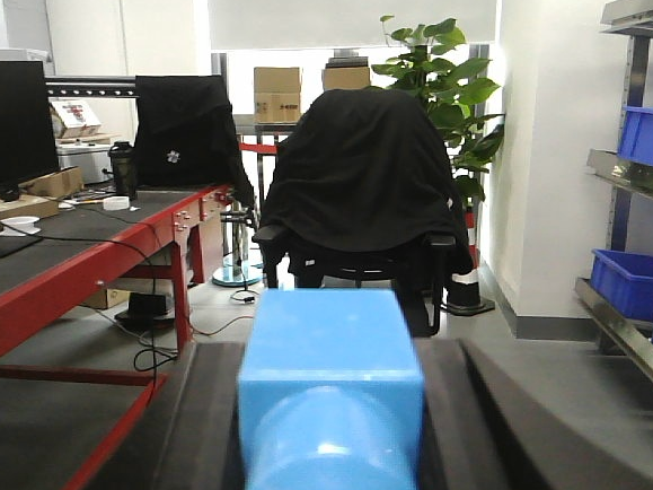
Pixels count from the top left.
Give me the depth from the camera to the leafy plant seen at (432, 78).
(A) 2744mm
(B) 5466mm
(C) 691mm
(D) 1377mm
A
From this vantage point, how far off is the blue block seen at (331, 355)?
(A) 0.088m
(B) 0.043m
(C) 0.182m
A
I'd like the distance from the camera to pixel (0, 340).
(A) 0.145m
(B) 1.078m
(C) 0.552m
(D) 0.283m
B
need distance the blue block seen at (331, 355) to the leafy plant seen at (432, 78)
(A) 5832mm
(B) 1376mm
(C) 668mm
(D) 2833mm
D
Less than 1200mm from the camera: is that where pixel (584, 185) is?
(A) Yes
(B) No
B
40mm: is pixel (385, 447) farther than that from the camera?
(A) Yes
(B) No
A
